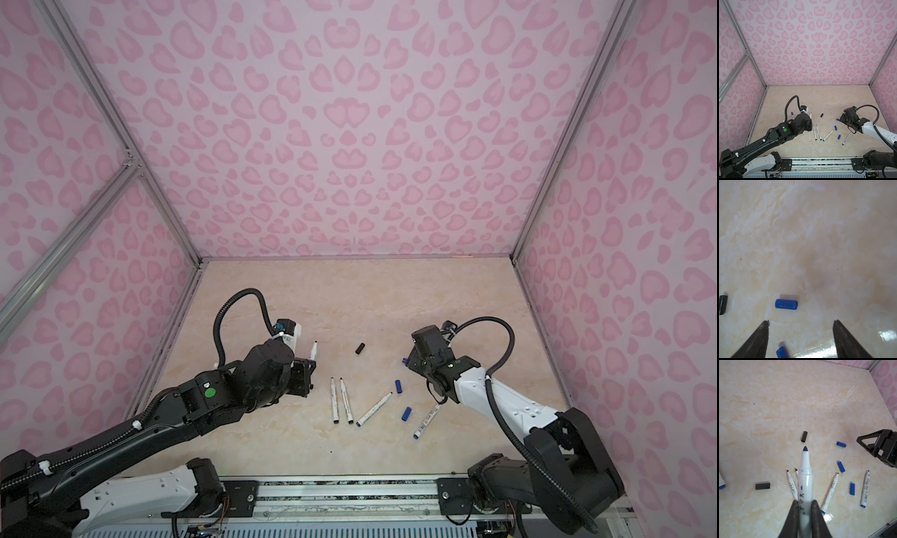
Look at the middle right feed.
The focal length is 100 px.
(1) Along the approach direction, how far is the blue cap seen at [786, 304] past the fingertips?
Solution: In the gripper's forward direction, the gap from the tips to the blue cap seen at [786, 304] measures 5.6 cm.
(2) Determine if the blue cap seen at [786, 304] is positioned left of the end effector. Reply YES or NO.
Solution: YES
